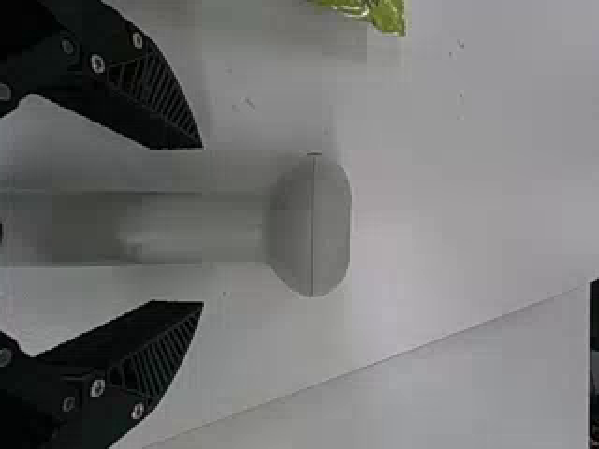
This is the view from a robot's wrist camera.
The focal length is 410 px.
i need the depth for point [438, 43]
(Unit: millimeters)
276 mm

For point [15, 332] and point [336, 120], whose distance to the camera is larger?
point [336, 120]

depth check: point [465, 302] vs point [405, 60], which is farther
point [465, 302]

